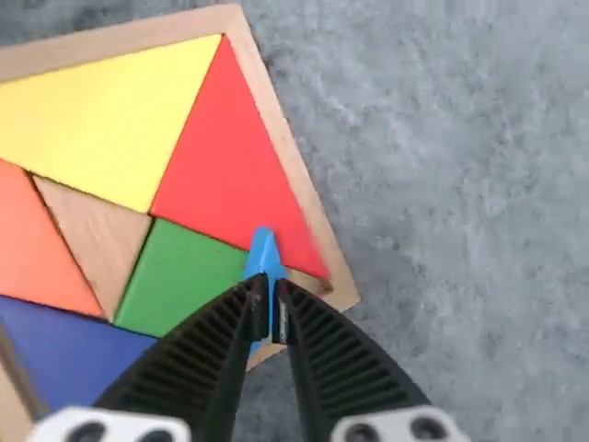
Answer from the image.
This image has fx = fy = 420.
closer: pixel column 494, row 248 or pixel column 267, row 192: pixel column 267, row 192
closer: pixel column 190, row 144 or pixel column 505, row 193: pixel column 190, row 144
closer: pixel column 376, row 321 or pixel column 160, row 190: pixel column 160, row 190
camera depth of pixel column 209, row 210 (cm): 14.5
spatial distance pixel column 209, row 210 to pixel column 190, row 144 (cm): 2.4
